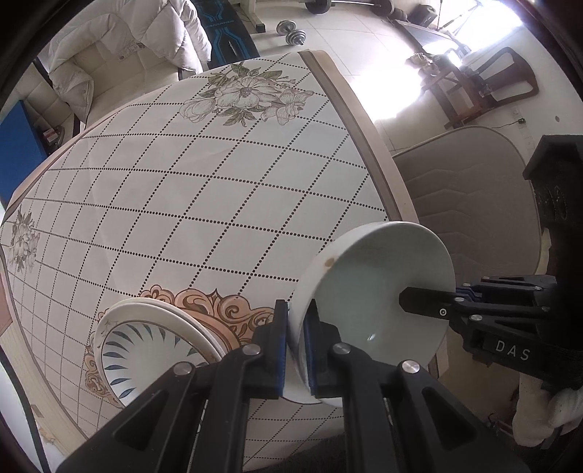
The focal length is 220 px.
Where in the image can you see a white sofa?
[120,54]

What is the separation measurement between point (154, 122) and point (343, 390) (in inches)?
13.95

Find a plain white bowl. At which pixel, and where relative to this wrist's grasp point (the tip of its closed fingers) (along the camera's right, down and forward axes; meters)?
(375,291), offset (0.057, -0.005, 0.013)

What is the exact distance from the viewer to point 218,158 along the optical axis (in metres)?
0.252

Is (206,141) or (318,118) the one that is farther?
(318,118)

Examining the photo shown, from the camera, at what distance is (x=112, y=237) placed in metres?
0.225

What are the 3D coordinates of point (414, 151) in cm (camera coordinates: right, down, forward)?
(26.9, -21.3, 40.8)

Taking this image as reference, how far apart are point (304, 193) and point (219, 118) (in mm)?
155

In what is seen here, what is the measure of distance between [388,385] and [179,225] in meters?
0.260

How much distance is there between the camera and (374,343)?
0.149 m

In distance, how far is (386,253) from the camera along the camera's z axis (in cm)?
13.0

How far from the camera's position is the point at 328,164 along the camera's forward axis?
0.905 feet

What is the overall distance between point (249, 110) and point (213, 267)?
0.699ft

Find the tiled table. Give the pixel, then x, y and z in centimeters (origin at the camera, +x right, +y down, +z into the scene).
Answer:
(204,189), at (-10.7, -7.1, 24.9)

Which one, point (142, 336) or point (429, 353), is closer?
point (429, 353)

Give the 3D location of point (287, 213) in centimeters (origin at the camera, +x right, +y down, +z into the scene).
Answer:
(-0.6, -4.2, 26.6)

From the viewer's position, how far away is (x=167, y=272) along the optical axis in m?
0.240

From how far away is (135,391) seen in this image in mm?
201

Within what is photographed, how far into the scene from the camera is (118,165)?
0.226 meters

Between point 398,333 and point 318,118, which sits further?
point 318,118

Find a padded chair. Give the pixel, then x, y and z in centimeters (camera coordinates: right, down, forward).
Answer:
(470, 203), at (36.1, -9.1, 34.3)
